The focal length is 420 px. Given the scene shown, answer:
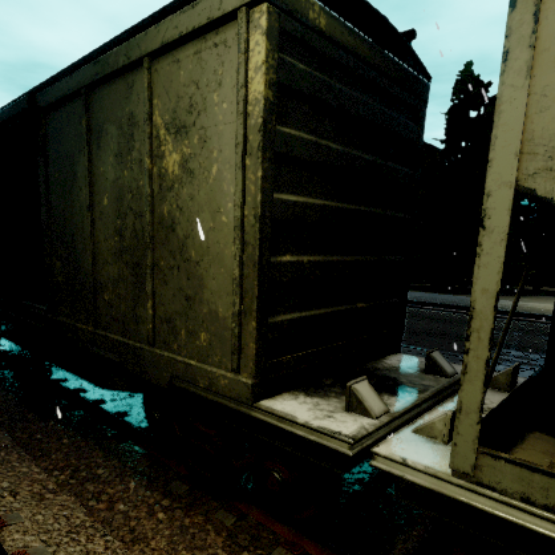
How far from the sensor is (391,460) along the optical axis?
2.84 m

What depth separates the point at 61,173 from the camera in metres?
5.83

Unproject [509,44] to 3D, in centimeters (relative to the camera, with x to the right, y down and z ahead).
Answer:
(116, -116, 243)

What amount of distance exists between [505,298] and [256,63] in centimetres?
3049

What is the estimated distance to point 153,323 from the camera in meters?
4.53

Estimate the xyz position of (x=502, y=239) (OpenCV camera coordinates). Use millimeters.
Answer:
(1195, -184, 2439)

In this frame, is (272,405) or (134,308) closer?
(272,405)

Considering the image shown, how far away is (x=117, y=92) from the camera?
4.80m

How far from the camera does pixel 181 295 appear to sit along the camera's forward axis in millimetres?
4221

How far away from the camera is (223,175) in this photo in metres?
3.77

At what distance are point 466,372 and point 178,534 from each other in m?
3.20

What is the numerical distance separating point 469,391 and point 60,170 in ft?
18.7

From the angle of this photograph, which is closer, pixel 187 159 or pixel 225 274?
pixel 225 274

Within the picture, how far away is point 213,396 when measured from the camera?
403 cm

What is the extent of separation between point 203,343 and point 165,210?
1.41 metres

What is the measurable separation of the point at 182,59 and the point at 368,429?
3612 mm

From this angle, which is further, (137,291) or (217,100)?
(137,291)

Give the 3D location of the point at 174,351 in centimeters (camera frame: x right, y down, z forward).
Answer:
(-110, 79, 434)

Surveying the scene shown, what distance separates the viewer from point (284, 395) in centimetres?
392

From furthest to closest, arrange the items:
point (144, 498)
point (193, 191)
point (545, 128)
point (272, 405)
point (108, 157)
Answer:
point (108, 157) > point (144, 498) > point (193, 191) > point (272, 405) > point (545, 128)

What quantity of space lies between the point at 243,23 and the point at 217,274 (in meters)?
1.96

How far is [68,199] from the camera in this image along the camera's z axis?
574 cm

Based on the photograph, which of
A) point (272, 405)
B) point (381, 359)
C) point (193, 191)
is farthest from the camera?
point (381, 359)
